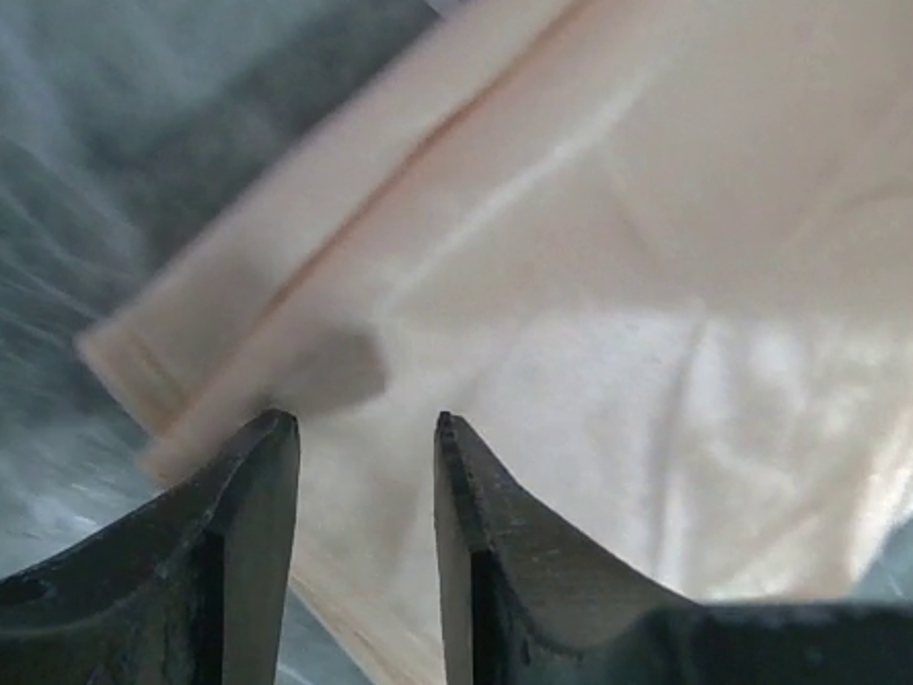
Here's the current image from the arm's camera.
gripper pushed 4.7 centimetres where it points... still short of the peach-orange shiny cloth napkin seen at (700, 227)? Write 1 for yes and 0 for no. 1
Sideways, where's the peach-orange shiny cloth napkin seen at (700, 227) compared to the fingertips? 7.4 centimetres to the right, roughly.
